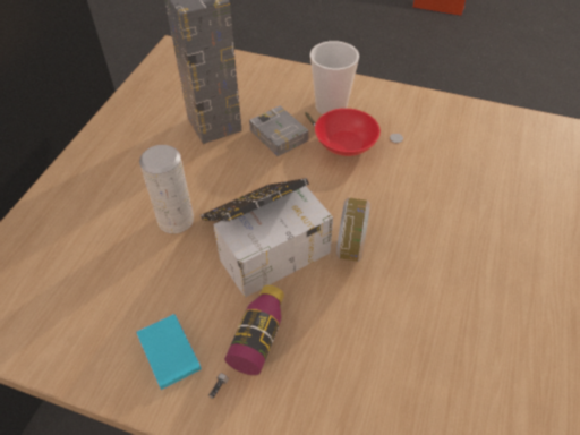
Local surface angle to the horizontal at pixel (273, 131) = 1°
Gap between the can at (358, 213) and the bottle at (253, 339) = 92 millimeters
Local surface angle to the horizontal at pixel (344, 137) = 1°
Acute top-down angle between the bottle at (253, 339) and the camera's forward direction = 19°
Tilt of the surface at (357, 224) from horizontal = 30°
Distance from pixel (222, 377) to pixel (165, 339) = 91 millimeters
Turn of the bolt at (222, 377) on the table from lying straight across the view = 62°
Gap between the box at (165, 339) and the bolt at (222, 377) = 23 millimeters
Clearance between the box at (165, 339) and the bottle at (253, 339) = 31 millimeters
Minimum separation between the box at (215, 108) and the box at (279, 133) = 14 millimeters
